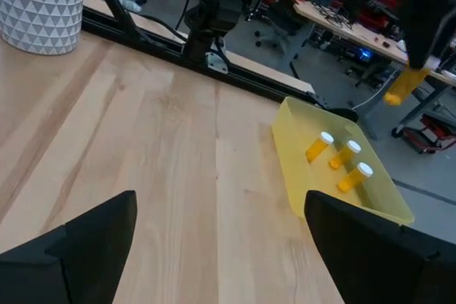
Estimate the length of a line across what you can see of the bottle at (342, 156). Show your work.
True size ≈ 6.6 cm
Endpoints: (332, 168), (356, 143)
Size in the image = sqrt((356 - 332)^2 + (168 - 143)^2) = 35 px
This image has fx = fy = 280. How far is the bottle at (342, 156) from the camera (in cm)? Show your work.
Depth = focal length * true size / size in the image = 280 * 6.6 / 35 = 52.8 cm
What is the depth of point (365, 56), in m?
4.022
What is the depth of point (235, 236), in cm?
36.0
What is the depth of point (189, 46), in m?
0.593
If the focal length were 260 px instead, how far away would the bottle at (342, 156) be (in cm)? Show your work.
Depth = focal length * true size / size in the image = 260 * 6.6 / 35 = 49.0 cm
